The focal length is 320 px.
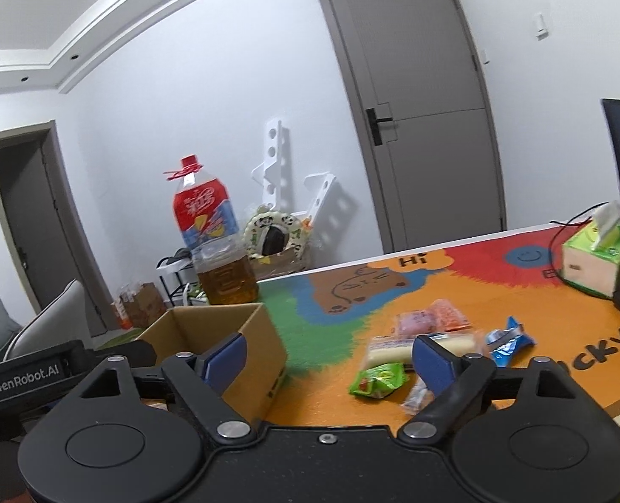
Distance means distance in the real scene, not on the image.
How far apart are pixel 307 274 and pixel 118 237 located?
96.34 inches

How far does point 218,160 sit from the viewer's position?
2046 mm

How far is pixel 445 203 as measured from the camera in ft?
6.186

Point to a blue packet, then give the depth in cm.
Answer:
(508,344), 26.7 cm

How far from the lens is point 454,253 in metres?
0.550

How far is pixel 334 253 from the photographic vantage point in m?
2.143

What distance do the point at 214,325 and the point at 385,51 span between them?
1898 mm

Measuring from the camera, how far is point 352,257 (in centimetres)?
212.7

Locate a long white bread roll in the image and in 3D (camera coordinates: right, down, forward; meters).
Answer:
(403, 347), at (0.096, 0.098, 0.305)

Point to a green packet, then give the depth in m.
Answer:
(378, 379), 0.280 m

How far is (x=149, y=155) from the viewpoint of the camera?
6.950 ft

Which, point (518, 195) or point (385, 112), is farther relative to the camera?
point (385, 112)

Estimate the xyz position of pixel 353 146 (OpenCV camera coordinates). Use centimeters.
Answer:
(26.1, -64.7, 187.2)

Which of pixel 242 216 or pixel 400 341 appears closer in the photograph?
pixel 400 341

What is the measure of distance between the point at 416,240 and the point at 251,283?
1.629m

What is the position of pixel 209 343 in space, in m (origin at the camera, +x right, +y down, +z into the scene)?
(-0.134, 0.119, 0.392)

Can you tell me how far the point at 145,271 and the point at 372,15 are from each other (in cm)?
261.0

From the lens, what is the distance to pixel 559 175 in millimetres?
1046

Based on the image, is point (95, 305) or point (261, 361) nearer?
point (261, 361)

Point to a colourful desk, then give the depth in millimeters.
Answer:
(467, 279), 451 millimeters

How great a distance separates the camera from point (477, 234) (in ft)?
6.282
